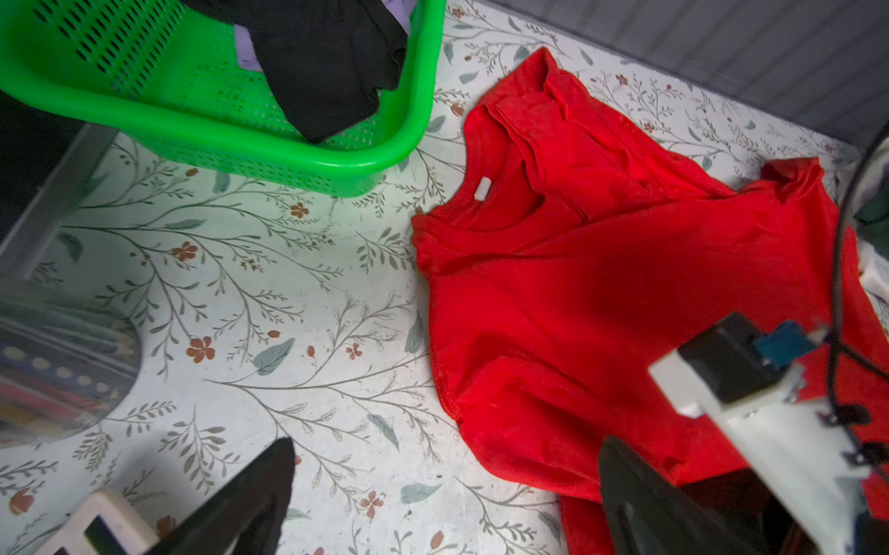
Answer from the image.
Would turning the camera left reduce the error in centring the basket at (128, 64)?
yes
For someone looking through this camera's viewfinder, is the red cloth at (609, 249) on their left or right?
right
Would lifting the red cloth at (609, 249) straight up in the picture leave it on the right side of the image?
yes
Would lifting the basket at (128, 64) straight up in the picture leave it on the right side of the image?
no
